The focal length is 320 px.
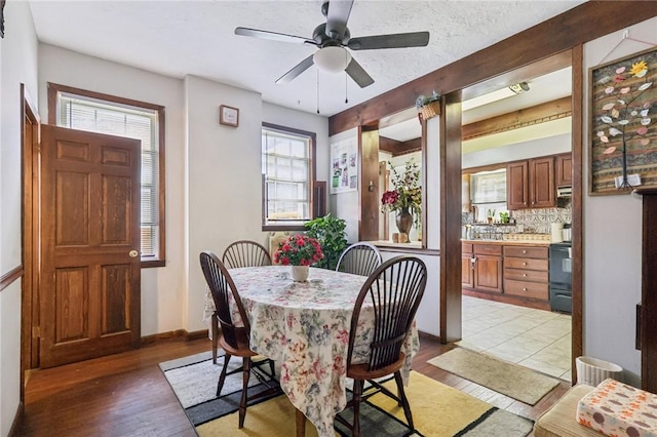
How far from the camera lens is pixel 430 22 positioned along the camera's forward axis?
251 cm

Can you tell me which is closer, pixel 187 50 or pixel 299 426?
pixel 299 426

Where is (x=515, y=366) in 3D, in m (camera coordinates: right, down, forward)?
(1.56, 1.24, 2.70)

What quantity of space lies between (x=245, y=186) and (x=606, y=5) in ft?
11.4

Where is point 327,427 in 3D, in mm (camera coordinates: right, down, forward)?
(-2, 958, 1484)

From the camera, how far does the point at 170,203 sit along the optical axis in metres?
3.50

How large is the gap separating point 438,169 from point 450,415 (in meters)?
2.23

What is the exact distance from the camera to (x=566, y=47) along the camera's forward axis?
2408 mm

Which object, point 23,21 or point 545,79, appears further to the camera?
point 545,79

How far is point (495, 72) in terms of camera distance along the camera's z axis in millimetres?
2838

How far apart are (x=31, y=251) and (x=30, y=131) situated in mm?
959

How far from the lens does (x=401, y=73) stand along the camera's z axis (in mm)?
3414

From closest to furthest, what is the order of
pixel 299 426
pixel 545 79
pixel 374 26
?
1. pixel 299 426
2. pixel 374 26
3. pixel 545 79

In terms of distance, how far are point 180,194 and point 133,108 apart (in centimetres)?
98

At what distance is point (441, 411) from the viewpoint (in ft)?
6.73

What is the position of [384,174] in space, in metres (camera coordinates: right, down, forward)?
(1.04, -0.81, 6.02)

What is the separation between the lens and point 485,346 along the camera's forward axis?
318cm

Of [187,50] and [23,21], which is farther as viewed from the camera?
[187,50]

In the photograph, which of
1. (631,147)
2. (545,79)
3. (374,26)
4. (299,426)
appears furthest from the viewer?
(545,79)

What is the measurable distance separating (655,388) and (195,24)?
3601 mm

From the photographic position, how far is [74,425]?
1.94 metres

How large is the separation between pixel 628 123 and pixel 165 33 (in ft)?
11.5

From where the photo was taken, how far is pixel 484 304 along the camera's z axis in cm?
493
